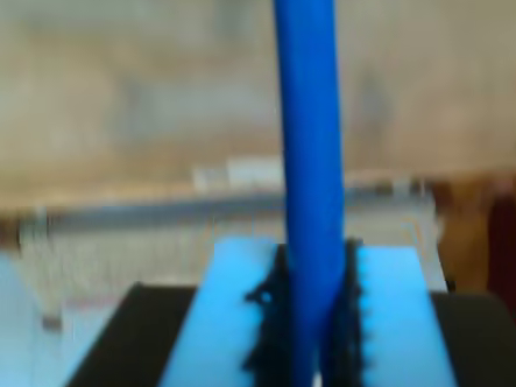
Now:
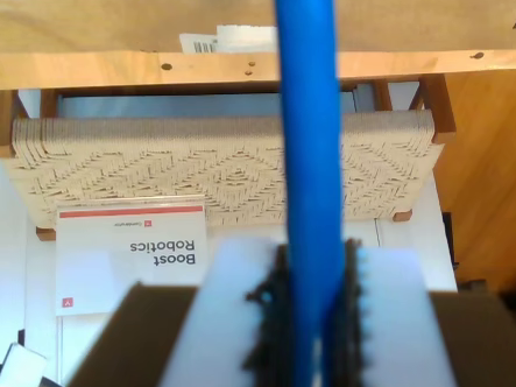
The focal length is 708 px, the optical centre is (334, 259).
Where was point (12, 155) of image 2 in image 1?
[18, 247]
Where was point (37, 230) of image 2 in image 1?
[44, 320]
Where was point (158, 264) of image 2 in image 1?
hidden
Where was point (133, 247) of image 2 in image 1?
hidden
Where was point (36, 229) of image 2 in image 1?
[43, 319]
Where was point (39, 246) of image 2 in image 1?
[45, 336]
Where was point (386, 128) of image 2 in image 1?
[388, 208]
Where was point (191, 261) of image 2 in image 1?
hidden
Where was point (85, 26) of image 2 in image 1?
[98, 164]
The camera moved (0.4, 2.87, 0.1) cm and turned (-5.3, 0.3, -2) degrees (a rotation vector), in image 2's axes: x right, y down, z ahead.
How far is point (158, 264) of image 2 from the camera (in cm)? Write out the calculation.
In image 1: hidden, so can't triangulate
Depth by eye ≈ 153.9 cm
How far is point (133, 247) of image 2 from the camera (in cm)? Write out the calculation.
In image 1: hidden, so can't triangulate
Depth by eye ≈ 153.7 cm
